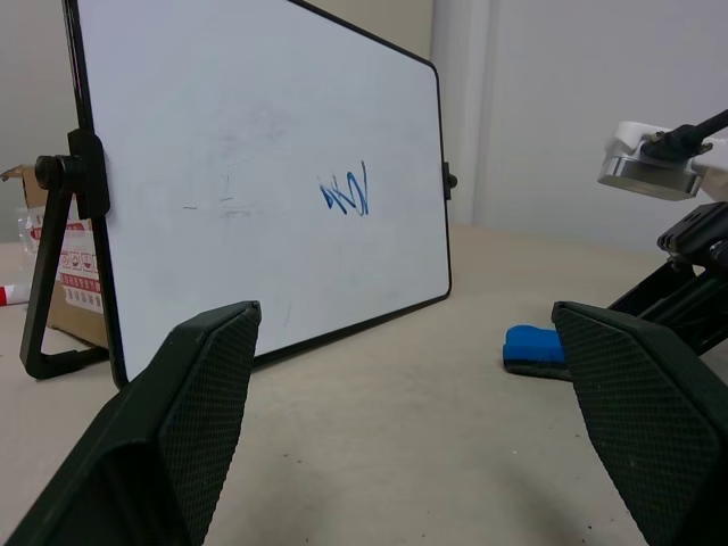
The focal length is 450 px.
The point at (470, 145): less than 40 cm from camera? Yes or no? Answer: no
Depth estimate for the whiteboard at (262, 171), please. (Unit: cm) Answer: 24.2 cm
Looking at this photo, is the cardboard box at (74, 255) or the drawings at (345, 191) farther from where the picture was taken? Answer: the drawings
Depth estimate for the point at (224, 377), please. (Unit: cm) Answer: 7.8 cm
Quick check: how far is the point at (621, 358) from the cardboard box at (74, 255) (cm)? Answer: 27.0 cm
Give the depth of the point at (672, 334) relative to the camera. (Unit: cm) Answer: 7.6 cm
